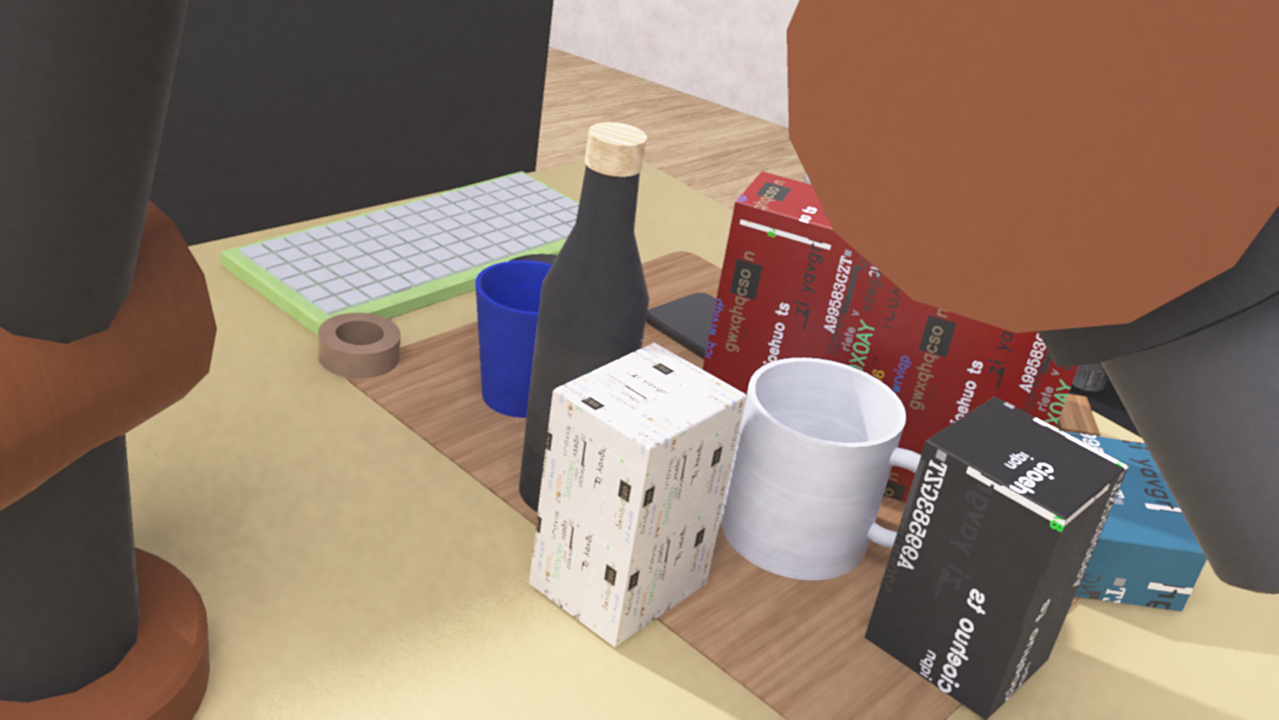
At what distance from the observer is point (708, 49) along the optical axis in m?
3.765

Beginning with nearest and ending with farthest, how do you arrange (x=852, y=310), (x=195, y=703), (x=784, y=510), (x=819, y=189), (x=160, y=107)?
1. (x=819, y=189)
2. (x=160, y=107)
3. (x=195, y=703)
4. (x=784, y=510)
5. (x=852, y=310)

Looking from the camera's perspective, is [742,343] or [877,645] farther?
[742,343]

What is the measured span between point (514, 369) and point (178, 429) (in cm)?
20.7

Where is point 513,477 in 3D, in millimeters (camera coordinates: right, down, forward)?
(-77, 72, 784)

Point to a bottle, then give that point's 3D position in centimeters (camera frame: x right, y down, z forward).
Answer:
(589, 289), at (-2.7, -3.7, 68.1)

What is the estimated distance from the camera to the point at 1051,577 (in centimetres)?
62.6

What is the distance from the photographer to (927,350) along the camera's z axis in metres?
0.765

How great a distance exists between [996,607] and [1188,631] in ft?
0.617

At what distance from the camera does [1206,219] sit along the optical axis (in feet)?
0.859

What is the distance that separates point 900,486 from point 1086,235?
55.4 cm

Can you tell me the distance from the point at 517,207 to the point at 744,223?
1.151 ft

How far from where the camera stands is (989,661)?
2.132 feet

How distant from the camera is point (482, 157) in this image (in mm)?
1333

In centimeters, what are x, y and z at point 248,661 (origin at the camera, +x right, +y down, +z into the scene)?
(-19.2, 14.8, 63.0)

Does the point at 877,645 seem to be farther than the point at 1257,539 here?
Yes

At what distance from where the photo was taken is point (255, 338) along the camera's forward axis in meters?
0.879

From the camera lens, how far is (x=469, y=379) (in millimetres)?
870
